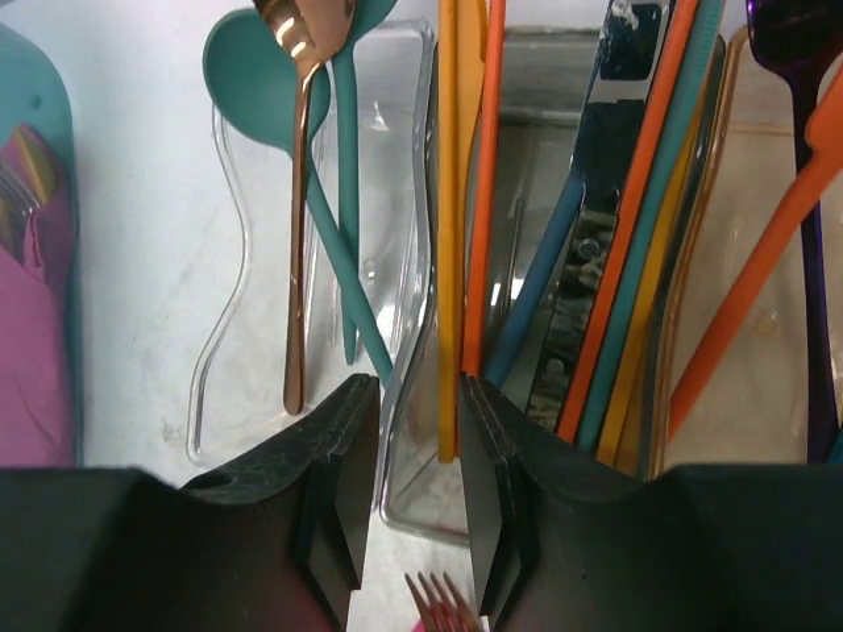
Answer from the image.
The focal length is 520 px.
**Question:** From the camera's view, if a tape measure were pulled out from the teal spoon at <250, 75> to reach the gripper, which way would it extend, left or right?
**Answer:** right

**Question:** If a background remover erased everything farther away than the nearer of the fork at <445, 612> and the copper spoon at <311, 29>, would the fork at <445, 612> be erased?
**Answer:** yes

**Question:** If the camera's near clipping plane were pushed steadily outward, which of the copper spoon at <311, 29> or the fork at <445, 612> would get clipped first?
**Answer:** the copper spoon

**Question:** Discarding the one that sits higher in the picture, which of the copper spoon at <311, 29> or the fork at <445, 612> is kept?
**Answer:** the fork

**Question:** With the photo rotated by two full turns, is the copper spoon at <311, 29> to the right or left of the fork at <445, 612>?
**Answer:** left

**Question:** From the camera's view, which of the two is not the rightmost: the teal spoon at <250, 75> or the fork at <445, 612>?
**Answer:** the teal spoon

